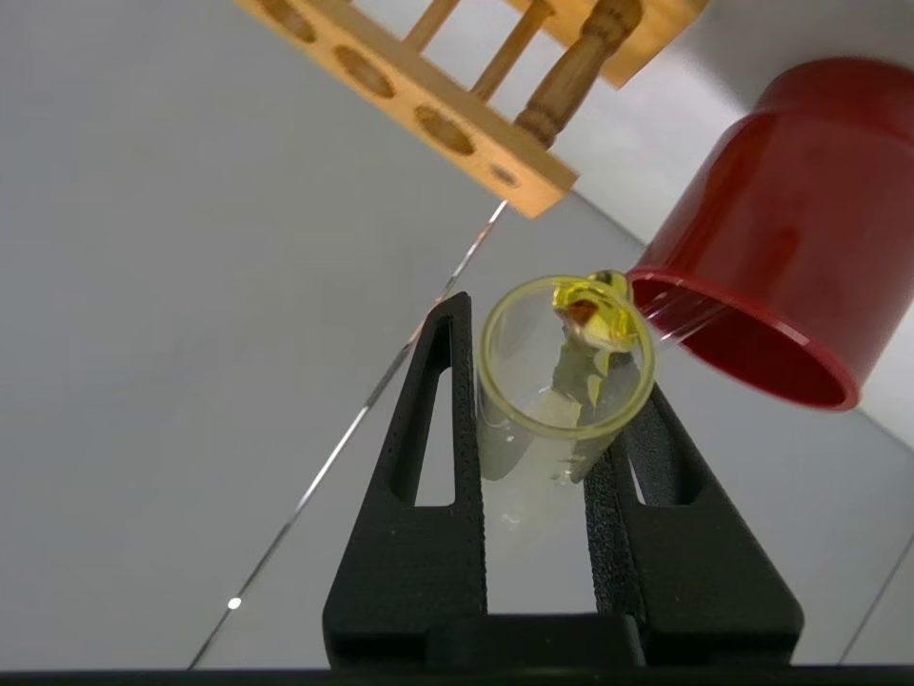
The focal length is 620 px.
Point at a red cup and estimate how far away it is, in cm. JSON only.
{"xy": [804, 232], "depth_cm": 17.3}
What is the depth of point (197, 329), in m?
0.385
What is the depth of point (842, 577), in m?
0.472
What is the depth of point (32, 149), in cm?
36.2
